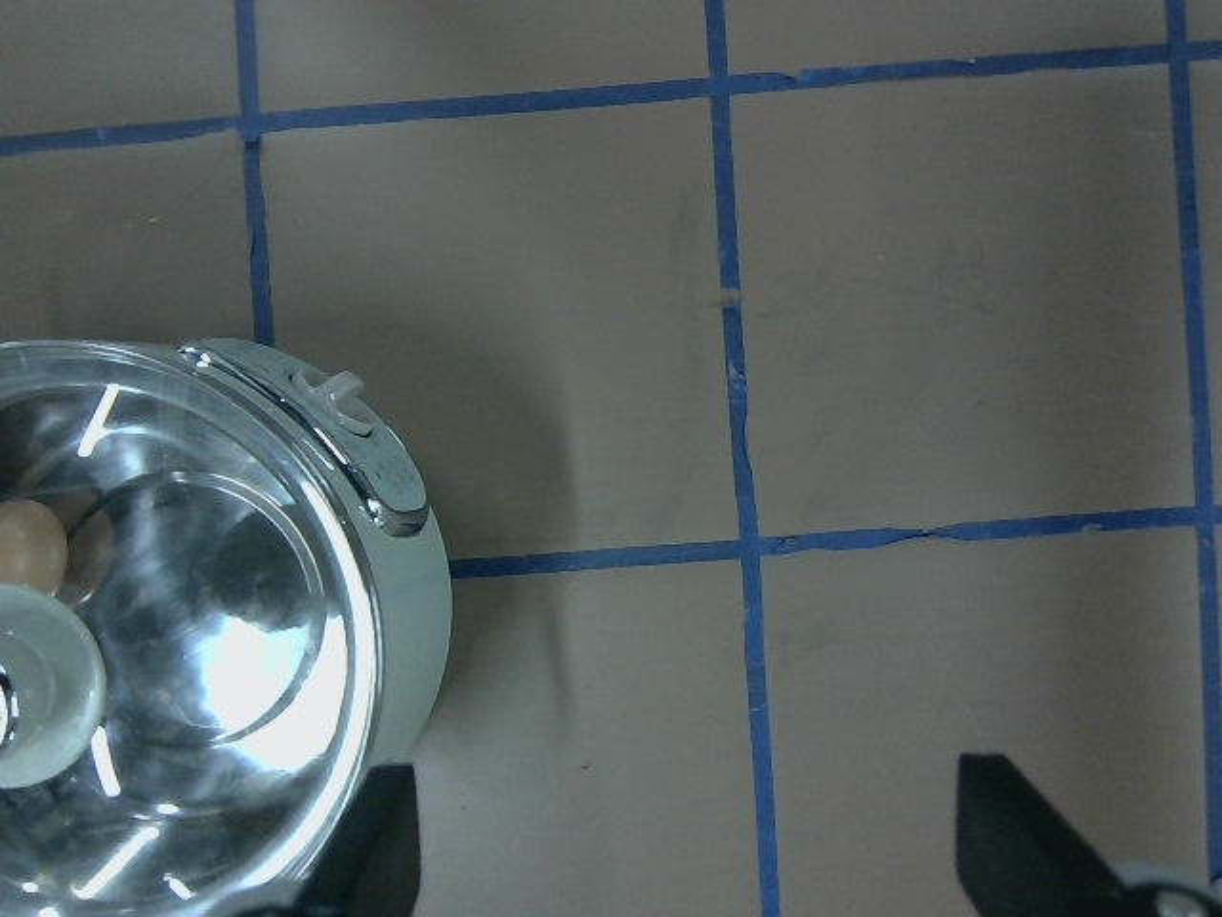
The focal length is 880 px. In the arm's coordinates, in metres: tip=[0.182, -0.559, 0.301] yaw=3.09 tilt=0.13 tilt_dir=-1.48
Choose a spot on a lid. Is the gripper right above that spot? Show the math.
Lid: pixel (210, 572)
Going straight down, the gripper lands at: (651, 589)
Error right in the picture: about -0.211 m
Error up in the picture: about 0.015 m
Picture right, in the arm's axes = (cos(yaw), sin(yaw)) = (cos(3.09), sin(3.09)) = (-0.999, 0.052)
Picture up, in the arm's axes = (-sin(yaw), cos(yaw)) = (-0.052, -0.999)
Move = error right * picture right + error up * picture up = -0.211 * (-0.999, 0.052) + 0.015 * (-0.052, -0.999) = (0.210, -0.026) m
Target = tip + move = (0.182, -0.559) + (0.210, -0.026) = (0.392, -0.585) m
Distance to move = sqrt(0.210^2 + (-0.026)^2) = 0.212 m
Lined up (within 0.02 m)? 0.212 >= 0.02, so no
